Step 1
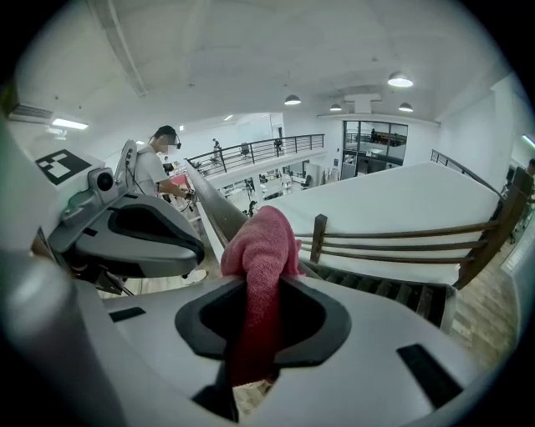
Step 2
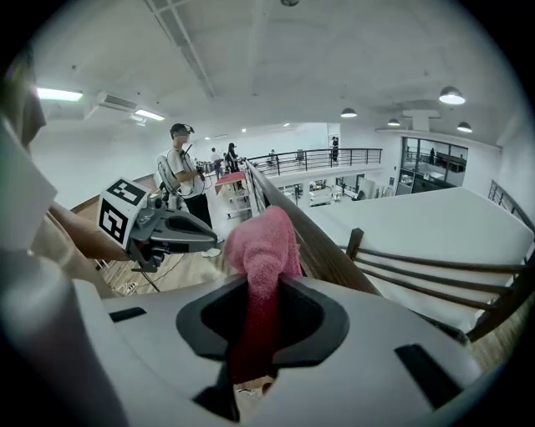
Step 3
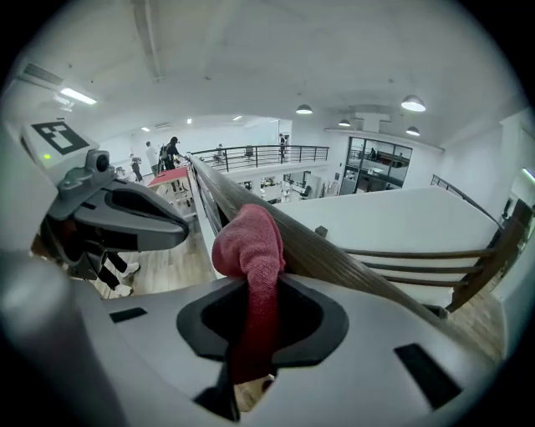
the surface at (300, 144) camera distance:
6.1 meters
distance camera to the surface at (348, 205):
1.5 meters
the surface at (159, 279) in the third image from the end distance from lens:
1.2 meters
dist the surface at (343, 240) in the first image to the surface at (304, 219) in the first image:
0.9 meters
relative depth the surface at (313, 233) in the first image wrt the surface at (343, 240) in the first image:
0.6 meters
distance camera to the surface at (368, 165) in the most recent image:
5.7 meters
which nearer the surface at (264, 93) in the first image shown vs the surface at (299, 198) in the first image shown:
the surface at (299, 198) in the first image shown
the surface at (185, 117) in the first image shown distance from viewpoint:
3.2 meters
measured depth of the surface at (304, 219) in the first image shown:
2.5 meters
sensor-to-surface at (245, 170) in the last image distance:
4.8 meters
